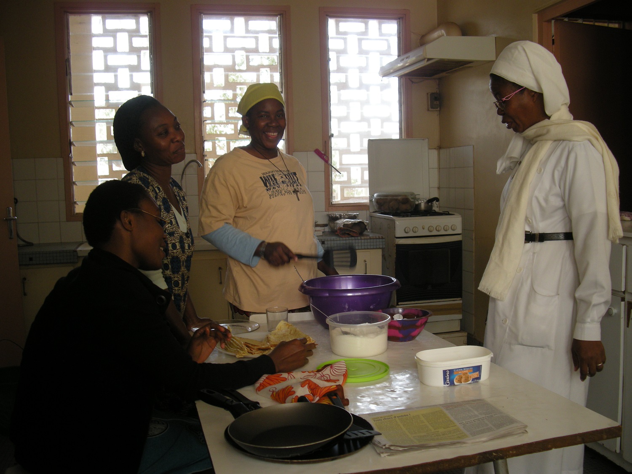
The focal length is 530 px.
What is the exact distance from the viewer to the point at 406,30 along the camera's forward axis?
14.8 feet

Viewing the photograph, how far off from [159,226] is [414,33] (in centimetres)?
383

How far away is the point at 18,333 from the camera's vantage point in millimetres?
3525

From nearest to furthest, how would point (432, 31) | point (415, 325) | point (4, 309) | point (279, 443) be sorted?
point (279, 443) < point (415, 325) < point (4, 309) < point (432, 31)

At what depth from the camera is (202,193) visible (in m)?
2.24

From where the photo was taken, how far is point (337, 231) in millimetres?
4078

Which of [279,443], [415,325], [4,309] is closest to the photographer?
[279,443]

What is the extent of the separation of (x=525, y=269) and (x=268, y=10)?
10.9ft

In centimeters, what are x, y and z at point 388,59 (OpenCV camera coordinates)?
(62, -153, 456)

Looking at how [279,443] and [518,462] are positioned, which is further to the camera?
[518,462]

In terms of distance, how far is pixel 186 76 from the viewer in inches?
165

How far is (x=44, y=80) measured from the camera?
403 centimetres

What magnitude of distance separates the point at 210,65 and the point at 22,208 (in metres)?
1.84

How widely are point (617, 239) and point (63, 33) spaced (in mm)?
4035

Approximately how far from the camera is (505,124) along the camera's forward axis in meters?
3.64

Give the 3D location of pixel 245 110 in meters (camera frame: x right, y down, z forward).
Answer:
(-0.31, -0.56, 2.33)

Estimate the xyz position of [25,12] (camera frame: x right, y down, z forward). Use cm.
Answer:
(-218, -168, 396)

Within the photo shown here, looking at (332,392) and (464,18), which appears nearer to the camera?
(332,392)

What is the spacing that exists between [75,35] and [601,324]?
4.10m

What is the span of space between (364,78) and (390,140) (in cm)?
58

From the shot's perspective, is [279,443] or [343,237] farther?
[343,237]

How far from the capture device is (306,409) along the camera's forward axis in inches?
43.3

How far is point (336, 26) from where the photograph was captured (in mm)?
4461
